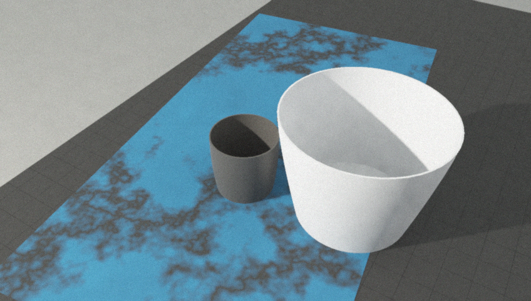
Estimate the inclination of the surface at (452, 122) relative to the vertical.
6°.
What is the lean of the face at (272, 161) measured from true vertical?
2°.
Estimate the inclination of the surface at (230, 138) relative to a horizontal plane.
88°.
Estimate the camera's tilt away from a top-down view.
49°.
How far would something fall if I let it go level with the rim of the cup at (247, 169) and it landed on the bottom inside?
2 inches.
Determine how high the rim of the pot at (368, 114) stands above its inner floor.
4 inches.
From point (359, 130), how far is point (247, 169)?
5 inches.
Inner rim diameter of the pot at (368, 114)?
5 inches.
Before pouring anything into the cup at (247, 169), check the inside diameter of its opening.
2 inches.
